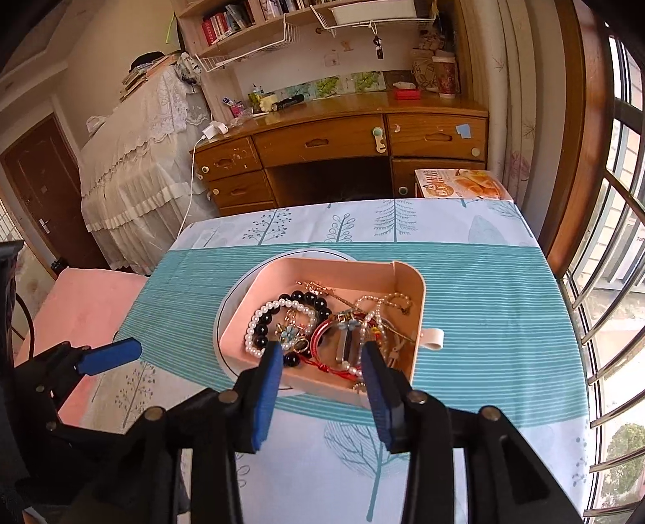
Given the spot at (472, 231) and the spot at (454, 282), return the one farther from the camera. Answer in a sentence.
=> In terms of distance to the camera, between the spot at (472, 231) and the spot at (454, 282) the larger belongs to the spot at (472, 231).
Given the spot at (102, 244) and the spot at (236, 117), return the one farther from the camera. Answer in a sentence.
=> In terms of distance to the camera, between the spot at (102, 244) and the spot at (236, 117) the larger belongs to the spot at (102, 244).
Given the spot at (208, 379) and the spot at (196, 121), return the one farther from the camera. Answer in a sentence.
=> In terms of distance to the camera, between the spot at (208, 379) and the spot at (196, 121) the larger belongs to the spot at (196, 121).
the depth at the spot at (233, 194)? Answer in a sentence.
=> Measured from the camera, the spot at (233, 194) is 110.0cm away.
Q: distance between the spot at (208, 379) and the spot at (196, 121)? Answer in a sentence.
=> A straight line from the spot at (208, 379) to the spot at (196, 121) would be 127.1cm long.
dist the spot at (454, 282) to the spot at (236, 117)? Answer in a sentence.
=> Going straight from the spot at (454, 282) to the spot at (236, 117) covers 133.9cm.
